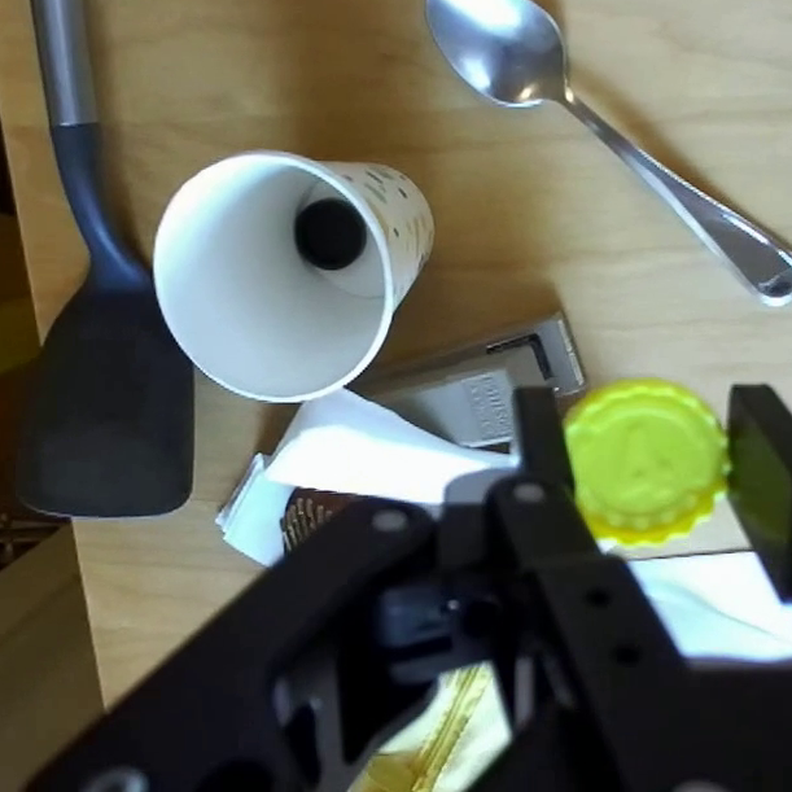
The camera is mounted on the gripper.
[request] Getting the white speckled paper cup located at (279, 323) to the spoon located at (498, 35) means moving it which way on screen, right or left?
A) left B) right
[reply] B) right
[request] Would the white speckled paper cup located at (279, 323) be too wide to fit between fingers spread 6 in apart?
A) Yes B) No
[reply] B) No
[request] What horizontal direction, left or right, takes the yellow disc located at (642, 430) to the white speckled paper cup located at (279, 323) in this picture?
A) left B) right
[reply] A) left
